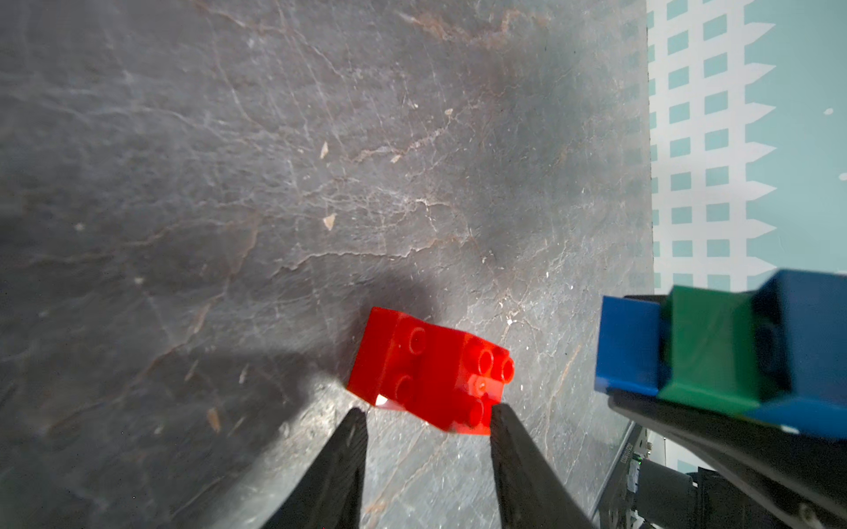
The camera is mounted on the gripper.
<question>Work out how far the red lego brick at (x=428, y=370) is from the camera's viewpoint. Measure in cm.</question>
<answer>I'd estimate 11.0 centimeters.</answer>
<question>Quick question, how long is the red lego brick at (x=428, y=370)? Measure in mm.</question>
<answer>Roughly 60 millimeters at its longest.</answer>
